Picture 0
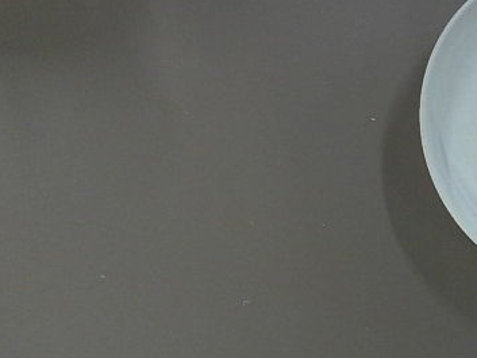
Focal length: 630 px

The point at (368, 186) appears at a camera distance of 37cm.
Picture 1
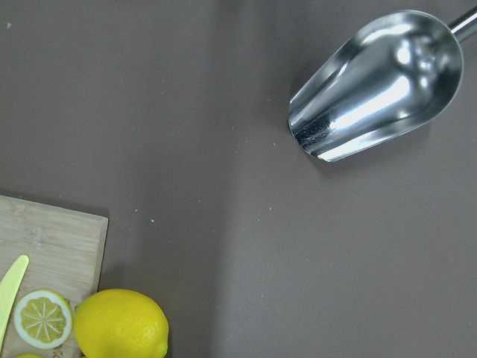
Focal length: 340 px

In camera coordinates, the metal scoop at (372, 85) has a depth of 30cm.
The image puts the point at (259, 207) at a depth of 34cm.
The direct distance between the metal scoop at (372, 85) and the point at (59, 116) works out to 30cm.
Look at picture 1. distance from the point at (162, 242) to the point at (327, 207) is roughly 17cm
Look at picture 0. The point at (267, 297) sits 36cm from the camera.
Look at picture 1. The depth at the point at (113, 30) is 34cm.
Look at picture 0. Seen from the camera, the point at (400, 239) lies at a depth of 37cm.
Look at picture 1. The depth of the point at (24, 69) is 35cm.
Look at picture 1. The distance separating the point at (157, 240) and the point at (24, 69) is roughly 22cm.
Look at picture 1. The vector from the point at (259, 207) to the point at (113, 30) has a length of 23cm.
